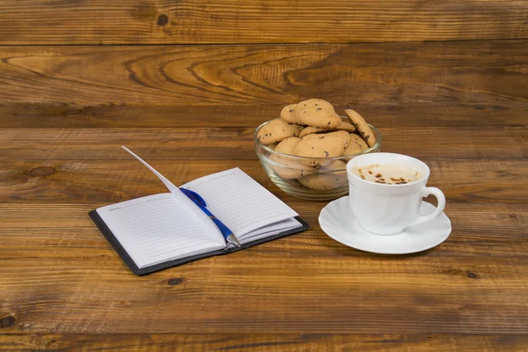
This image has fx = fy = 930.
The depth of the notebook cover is 96 centimetres.
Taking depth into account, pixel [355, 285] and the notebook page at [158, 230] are 23 centimetres apart.
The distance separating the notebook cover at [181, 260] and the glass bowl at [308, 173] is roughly 19 centimetres.
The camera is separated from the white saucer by 97 centimetres.
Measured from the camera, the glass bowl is 106 centimetres away.
